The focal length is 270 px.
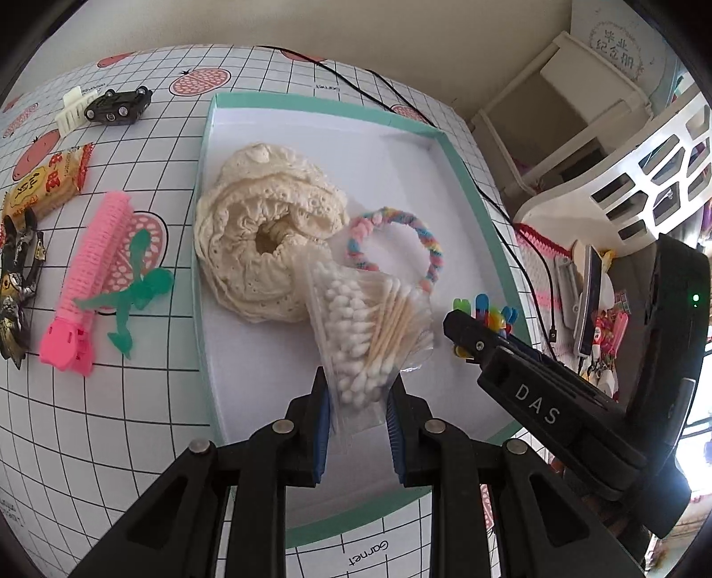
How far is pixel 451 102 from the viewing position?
1.327 ft

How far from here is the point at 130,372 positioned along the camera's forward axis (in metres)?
0.108

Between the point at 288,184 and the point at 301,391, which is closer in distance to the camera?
the point at 288,184

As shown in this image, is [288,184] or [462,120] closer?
[288,184]

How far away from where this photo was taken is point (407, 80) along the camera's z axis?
14.36 inches

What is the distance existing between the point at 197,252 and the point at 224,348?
52mm

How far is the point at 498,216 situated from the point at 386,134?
0.540 feet

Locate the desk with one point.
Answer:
(366, 555)

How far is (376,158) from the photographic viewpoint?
222 mm

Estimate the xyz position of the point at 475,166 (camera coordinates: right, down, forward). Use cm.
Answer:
(16.1, -18.6, 30.5)

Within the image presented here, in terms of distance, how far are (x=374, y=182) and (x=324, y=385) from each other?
0.175m

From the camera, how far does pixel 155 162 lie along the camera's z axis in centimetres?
14.1

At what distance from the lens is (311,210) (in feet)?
0.413

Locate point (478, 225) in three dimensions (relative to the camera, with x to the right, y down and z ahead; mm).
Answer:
(115, -76, 230)

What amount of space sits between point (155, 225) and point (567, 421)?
0.750 feet

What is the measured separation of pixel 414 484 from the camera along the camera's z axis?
0.214ft

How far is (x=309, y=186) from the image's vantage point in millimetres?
122
